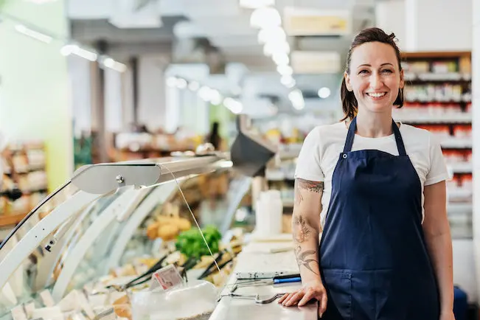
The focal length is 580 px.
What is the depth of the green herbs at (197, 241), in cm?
310.0
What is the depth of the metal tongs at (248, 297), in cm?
198.2
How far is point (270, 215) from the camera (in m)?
3.607
